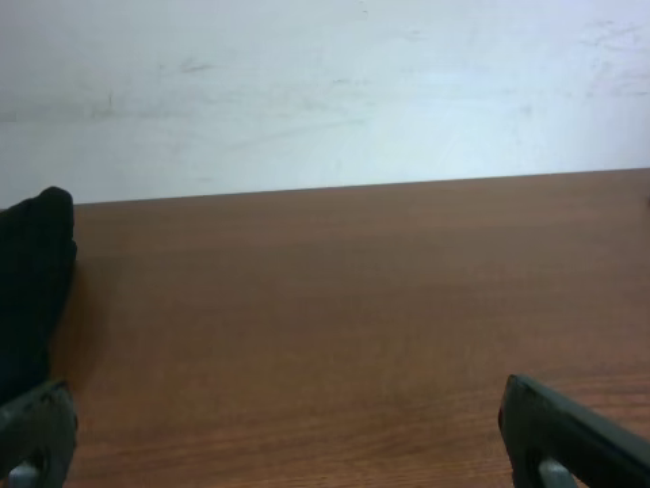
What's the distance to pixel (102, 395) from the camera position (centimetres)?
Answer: Close to 30.4 centimetres.
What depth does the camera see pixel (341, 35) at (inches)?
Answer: Maybe 21.6 inches.
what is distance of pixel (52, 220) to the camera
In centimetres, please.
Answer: About 39.9 centimetres.
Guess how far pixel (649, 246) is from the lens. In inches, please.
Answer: About 20.0 inches.
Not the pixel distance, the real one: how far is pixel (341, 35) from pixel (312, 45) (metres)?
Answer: Somewhere around 0.039 metres.
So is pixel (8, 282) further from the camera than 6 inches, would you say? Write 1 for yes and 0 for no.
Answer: 1
